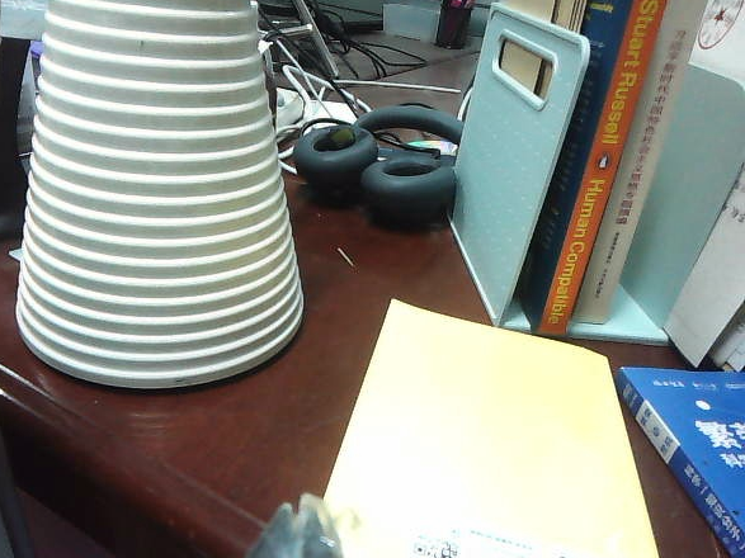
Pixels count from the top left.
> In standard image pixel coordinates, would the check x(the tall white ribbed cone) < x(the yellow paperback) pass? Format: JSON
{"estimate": "yes"}
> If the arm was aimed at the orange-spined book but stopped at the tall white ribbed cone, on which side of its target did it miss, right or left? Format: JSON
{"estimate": "left"}
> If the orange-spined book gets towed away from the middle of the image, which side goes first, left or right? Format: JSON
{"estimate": "right"}
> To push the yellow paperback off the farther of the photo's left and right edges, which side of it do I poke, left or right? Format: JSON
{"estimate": "right"}
